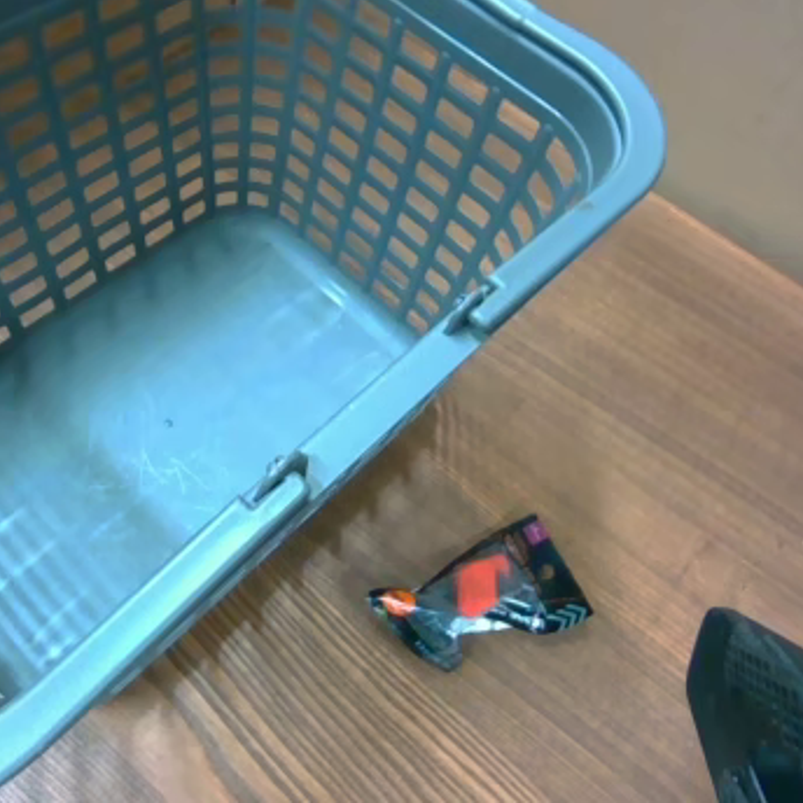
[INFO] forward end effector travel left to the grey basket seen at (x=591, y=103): 30.8 centimetres
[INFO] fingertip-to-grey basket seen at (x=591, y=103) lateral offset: 13.1 centimetres right
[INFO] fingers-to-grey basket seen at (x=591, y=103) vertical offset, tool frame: 3.5 centimetres up
